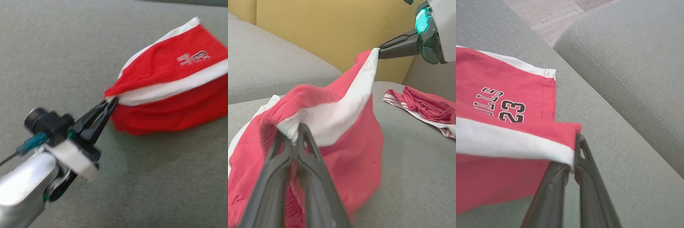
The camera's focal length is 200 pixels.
Q: Which of the spot at pixel <326, 194> or the spot at pixel <395, 204> is the shorter distance from the camera?
A: Going with the spot at pixel <326, 194>.
Q: Which object lies further away from the lens, the spot at pixel <252, 87> or the spot at pixel <370, 20>?
A: The spot at pixel <370, 20>, by depth.
Q: Between the spot at pixel <317, 60> and the spot at pixel <395, 204>, what's the distance?
A: About 26.4 inches.
Q: I want to know how far the spot at pixel <311, 54> is from the spot at pixel <252, 87>.
A: Best guess: 16.1 inches.
